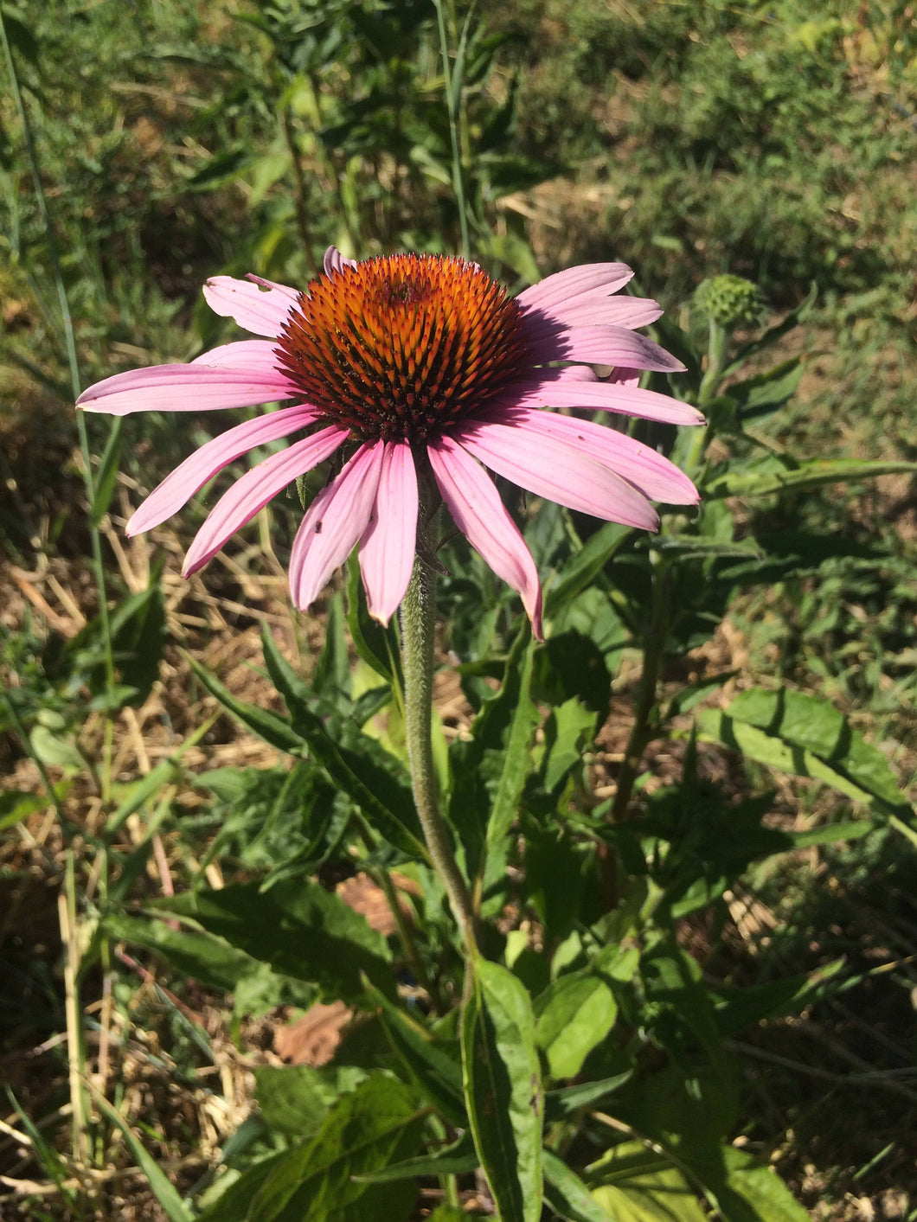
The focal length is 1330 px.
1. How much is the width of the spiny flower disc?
3.8 cm
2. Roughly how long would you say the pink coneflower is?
9.3 cm
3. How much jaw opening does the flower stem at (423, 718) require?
0.4 cm
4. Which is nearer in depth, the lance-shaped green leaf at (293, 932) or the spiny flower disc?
The spiny flower disc
